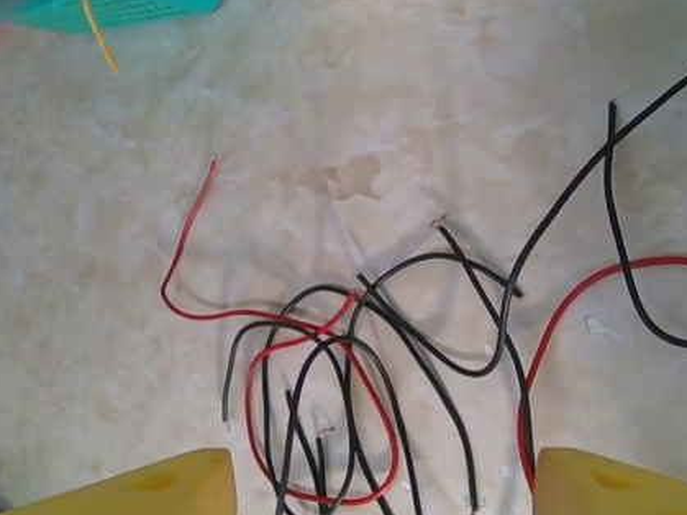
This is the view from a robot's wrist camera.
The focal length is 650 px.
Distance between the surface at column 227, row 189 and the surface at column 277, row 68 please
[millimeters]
A string stretched from the surface at column 227, row 189 to the surface at column 277, row 68 would measure 87 millimeters.
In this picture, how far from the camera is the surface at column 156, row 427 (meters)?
Measured from the camera, the surface at column 156, row 427 is 0.439 meters away.
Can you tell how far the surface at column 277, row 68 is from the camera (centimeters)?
The camera is separated from the surface at column 277, row 68 by 42.2 centimeters.
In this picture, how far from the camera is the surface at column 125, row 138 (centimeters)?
The surface at column 125, row 138 sits 51.3 centimeters from the camera.
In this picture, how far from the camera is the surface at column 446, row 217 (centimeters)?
Looking through the camera, the surface at column 446, row 217 is about 33.1 centimeters away.
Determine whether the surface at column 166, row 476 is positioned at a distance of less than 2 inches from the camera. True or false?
false
